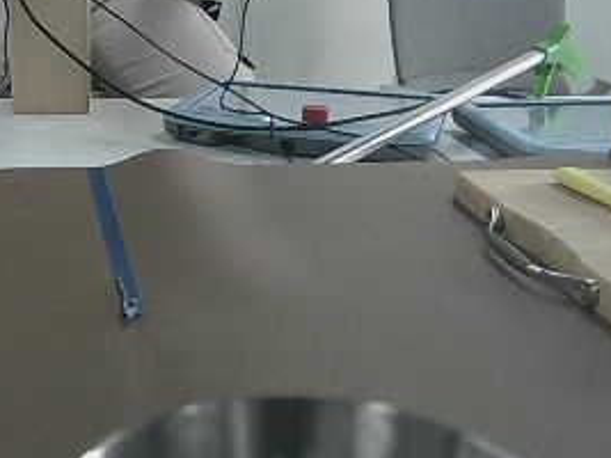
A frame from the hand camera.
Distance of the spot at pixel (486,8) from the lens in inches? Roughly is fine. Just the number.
92

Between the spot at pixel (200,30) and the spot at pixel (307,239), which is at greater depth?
spot at pixel (200,30)

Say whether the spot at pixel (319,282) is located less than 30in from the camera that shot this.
Yep.

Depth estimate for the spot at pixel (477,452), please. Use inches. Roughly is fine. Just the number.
9

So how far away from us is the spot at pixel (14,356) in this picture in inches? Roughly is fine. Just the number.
17

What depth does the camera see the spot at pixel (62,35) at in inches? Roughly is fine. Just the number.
49

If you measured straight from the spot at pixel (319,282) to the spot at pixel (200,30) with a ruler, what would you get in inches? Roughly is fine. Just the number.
44

